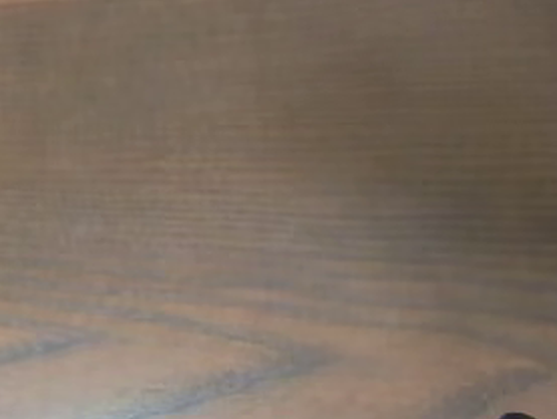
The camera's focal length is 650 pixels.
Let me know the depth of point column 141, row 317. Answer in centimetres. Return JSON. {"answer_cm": 29.1}
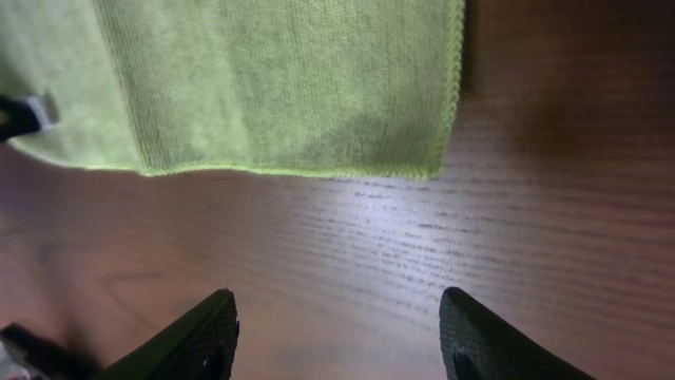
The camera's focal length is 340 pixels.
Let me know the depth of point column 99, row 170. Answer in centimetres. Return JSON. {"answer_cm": 23.6}
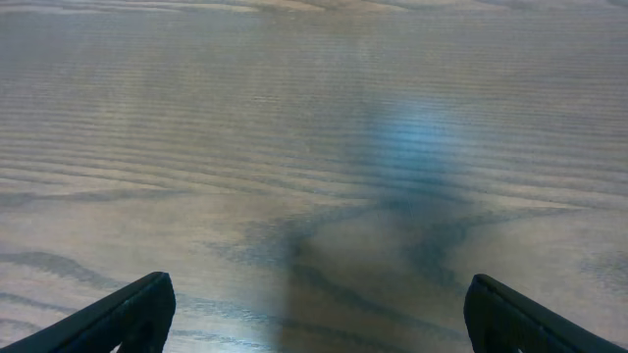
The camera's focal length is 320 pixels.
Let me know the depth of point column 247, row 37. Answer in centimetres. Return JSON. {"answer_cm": 28.0}
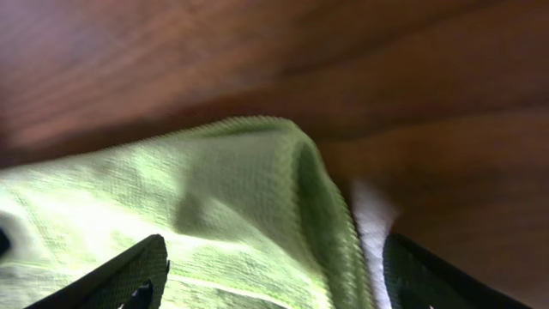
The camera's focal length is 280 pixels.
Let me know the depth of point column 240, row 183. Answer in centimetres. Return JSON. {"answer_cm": 8.6}
